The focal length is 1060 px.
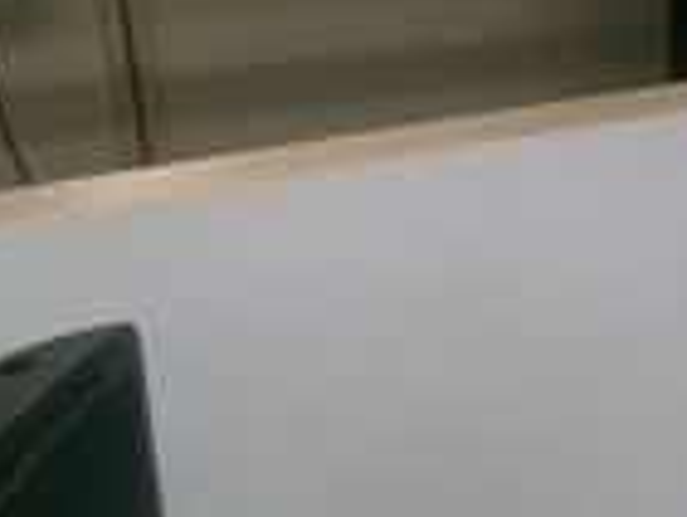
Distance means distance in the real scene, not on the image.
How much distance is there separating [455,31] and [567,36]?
238 millimetres

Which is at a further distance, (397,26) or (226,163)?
(397,26)

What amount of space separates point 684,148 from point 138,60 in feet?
3.936

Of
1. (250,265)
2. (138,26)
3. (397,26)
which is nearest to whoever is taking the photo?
(250,265)

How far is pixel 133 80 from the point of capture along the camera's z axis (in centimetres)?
159.3

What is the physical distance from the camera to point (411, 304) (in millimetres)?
363

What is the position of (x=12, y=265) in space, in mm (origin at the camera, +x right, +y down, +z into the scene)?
(-115, 3, 405)

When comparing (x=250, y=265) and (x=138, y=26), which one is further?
(x=138, y=26)

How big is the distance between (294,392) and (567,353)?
0.085m

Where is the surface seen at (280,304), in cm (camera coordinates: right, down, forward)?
(-2.0, 1.6, 36.8)

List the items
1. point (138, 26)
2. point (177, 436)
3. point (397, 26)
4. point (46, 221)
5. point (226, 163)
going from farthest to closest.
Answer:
point (397, 26) → point (138, 26) → point (226, 163) → point (46, 221) → point (177, 436)

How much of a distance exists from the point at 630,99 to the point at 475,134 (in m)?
0.118

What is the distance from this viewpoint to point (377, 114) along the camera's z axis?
5.867 ft

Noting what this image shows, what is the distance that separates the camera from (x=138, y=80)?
5.238 ft

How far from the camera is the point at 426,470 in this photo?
0.275m

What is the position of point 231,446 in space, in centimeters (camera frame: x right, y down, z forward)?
(-2.9, 5.1, 29.4)

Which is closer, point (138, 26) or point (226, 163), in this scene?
point (226, 163)

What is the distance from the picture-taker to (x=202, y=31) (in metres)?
1.615

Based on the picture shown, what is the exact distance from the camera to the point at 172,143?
1663 mm

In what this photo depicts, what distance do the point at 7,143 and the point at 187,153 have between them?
25.5cm

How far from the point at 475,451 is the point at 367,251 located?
0.135 m

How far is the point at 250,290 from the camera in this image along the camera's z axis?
38.0 centimetres

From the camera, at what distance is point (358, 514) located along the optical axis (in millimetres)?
261
